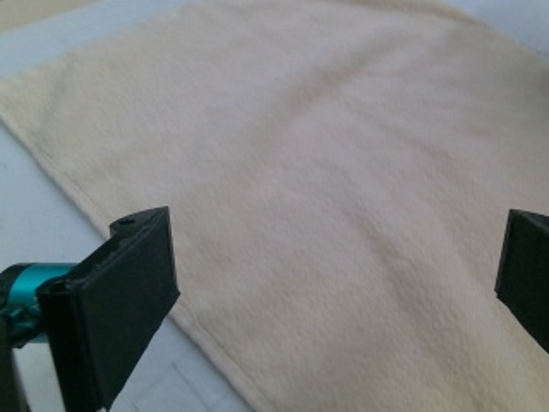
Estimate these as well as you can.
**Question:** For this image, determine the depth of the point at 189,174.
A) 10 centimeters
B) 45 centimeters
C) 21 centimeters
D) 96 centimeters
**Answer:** C

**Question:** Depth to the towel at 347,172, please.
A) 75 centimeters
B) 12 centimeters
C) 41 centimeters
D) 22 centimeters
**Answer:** D

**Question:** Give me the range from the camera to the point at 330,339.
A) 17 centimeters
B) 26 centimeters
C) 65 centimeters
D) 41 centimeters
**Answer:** A

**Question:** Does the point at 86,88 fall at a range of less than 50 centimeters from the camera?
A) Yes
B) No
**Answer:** A

